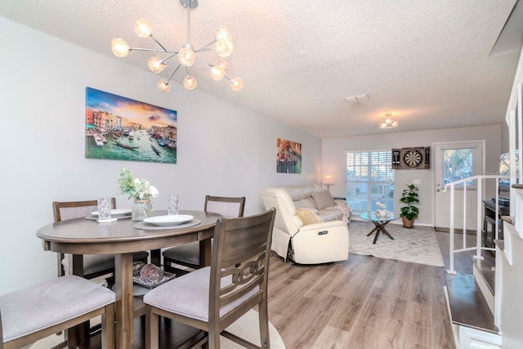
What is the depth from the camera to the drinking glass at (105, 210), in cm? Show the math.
Edges: (104, 197), (104, 220)
Physical size parallel to the image plane ≈ 14.6 cm
Apparent size = 220 - 197 = 23 px
Focal length ≈ 250 px
Depth = focal length * physical size / apparent size = 250 * 14.6 / 23 = 158.7 cm
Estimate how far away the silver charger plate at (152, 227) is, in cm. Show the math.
Edges: (133, 226), (201, 223)
Physical size parallel to the image plane ≈ 38.9 cm
Apparent size = sqrt((201 - 133)^2 + (226 - 223)^2) = 68 px
Depth = focal length * physical size / apparent size = 250 * 38.9 / 68 = 143.0 cm
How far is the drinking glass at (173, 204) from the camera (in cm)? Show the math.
Edges: (173, 194), (173, 214)
Physical size parallel to the image plane ≈ 15.2 cm
Apparent size = 214 - 194 = 20 px
Depth = focal length * physical size / apparent size = 250 * 15.2 / 20 = 190.0 cm
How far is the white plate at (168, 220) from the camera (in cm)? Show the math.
Edges: (143, 221), (193, 218)
Physical size parallel to the image plane ≈ 29.5 cm
Apparent size = sqrt((193 - 143)^2 + (221 - 218)^2) = 50 px
Depth = focal length * physical size / apparent size = 250 * 29.5 / 50 = 147.5 cm
